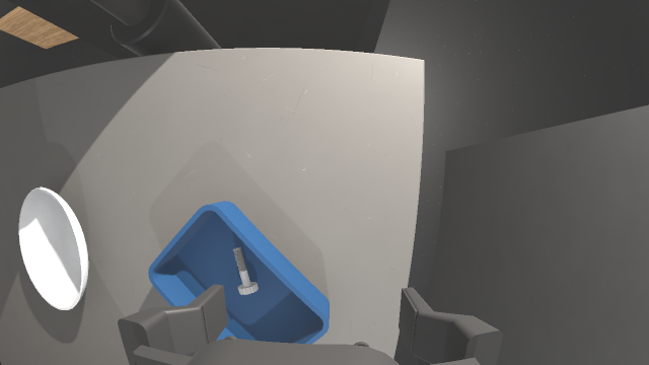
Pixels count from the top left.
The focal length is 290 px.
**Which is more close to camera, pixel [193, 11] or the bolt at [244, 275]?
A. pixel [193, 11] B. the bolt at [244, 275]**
B. the bolt at [244, 275]

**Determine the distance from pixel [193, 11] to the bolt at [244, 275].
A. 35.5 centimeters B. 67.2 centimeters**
B. 67.2 centimeters

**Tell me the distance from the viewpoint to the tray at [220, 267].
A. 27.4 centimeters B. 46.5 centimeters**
A. 27.4 centimeters

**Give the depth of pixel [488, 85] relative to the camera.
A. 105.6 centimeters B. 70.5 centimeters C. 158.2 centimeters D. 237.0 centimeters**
A. 105.6 centimeters

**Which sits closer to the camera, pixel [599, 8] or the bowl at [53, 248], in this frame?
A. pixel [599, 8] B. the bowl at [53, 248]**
B. the bowl at [53, 248]

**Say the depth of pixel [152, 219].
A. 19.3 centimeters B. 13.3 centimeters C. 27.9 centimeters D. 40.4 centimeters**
C. 27.9 centimeters

